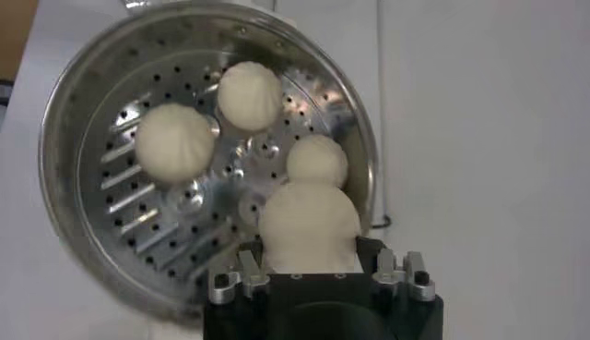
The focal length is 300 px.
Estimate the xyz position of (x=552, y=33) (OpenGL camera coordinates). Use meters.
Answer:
(0.304, 0.169, -0.359)

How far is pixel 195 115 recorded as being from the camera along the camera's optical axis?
0.283 m

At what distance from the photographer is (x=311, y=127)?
1.226ft

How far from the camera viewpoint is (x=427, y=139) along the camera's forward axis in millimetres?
519

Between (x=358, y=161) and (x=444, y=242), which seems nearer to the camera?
(x=358, y=161)

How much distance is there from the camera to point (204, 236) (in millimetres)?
314

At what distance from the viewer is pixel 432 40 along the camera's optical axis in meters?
0.532

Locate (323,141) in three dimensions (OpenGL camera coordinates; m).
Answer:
(0.029, 0.038, -0.345)

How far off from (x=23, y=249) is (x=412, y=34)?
699 millimetres

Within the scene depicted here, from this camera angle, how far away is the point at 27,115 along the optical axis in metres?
0.402

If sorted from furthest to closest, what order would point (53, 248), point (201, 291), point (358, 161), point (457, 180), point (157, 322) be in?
point (457, 180) > point (53, 248) > point (358, 161) > point (201, 291) > point (157, 322)

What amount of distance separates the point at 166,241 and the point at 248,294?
0.615ft

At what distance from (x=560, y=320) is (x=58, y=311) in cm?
57.2

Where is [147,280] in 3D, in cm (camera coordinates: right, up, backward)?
(-14.0, -9.8, -28.4)

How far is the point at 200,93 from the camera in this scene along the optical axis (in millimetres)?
346

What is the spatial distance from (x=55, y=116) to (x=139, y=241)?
0.128m

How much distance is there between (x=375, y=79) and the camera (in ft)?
2.100

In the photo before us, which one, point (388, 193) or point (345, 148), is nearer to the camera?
point (345, 148)

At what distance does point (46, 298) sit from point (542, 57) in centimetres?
67.3

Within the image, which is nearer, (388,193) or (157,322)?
(157,322)

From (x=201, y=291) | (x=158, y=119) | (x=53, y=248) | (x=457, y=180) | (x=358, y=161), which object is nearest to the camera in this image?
(x=158, y=119)

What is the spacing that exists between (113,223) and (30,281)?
0.628 ft

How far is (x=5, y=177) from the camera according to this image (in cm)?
38.0
